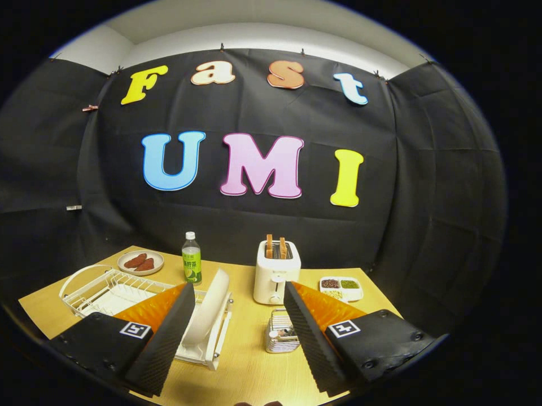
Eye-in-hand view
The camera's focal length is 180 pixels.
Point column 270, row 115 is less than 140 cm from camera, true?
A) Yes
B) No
A) Yes
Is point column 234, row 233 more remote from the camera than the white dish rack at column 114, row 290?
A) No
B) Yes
B) Yes
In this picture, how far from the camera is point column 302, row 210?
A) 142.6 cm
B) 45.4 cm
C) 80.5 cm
C) 80.5 cm
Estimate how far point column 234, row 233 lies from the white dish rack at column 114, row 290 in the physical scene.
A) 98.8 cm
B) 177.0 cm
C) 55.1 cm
C) 55.1 cm
